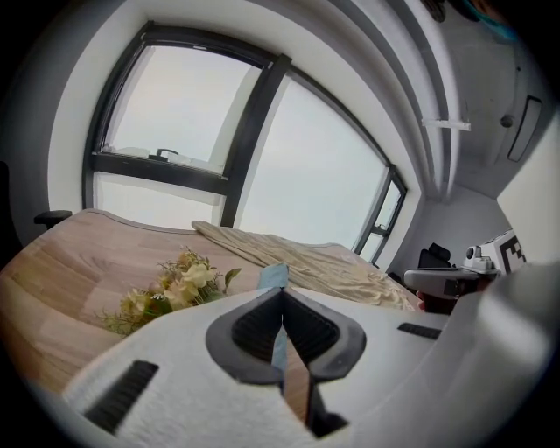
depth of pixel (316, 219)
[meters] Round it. 1.16 meters
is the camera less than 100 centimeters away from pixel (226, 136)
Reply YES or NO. YES
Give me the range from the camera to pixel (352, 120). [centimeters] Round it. 86 centimeters
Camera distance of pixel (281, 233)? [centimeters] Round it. 106 centimeters
